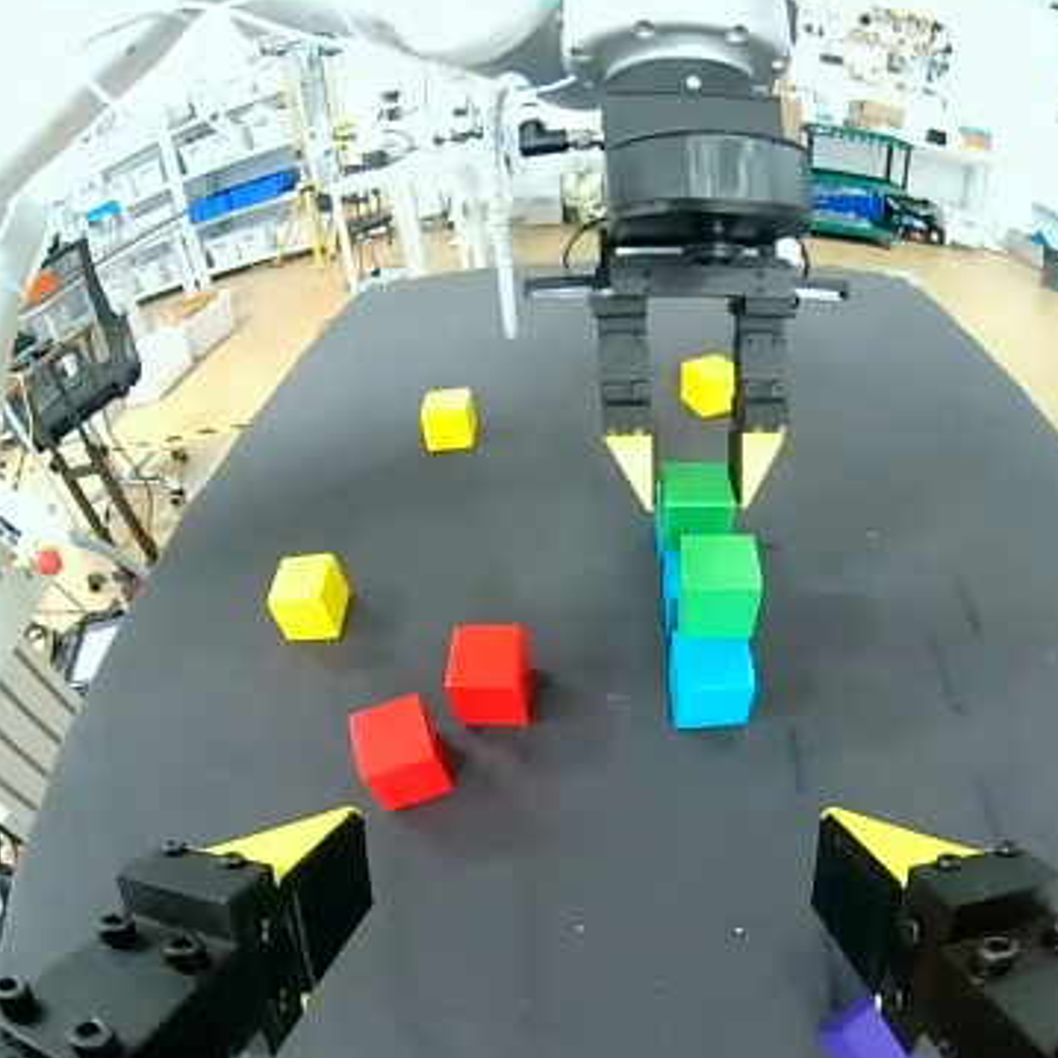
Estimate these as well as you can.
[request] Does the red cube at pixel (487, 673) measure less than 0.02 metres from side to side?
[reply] Nope
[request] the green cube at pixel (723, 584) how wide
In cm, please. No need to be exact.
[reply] 3 centimetres
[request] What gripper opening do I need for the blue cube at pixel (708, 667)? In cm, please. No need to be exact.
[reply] 3 centimetres
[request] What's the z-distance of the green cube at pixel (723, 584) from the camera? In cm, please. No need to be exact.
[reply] 23 centimetres
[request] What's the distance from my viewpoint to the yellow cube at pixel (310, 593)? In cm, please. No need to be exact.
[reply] 27 centimetres
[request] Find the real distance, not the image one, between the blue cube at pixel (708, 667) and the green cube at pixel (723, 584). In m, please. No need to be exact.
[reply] 0.03 metres
